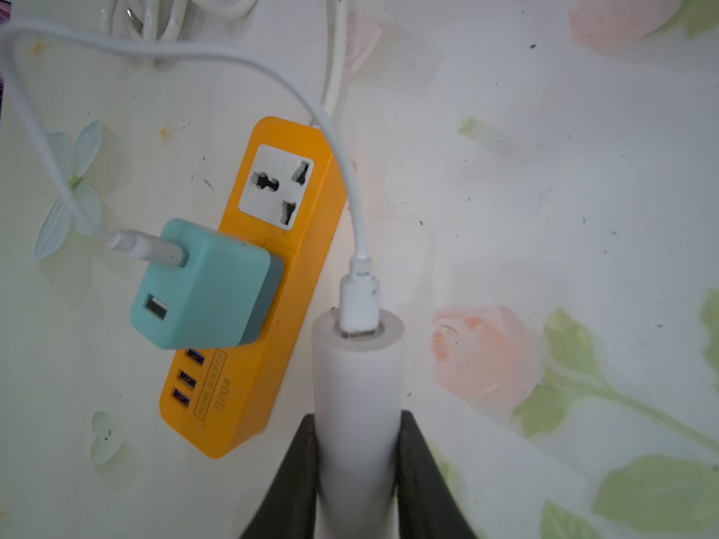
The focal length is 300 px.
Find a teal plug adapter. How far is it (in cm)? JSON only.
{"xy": [202, 304], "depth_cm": 10.9}
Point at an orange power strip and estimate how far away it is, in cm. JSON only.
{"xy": [220, 390], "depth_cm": 15.1}
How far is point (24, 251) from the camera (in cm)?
26.8
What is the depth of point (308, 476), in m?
0.070
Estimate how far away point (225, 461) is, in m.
0.184
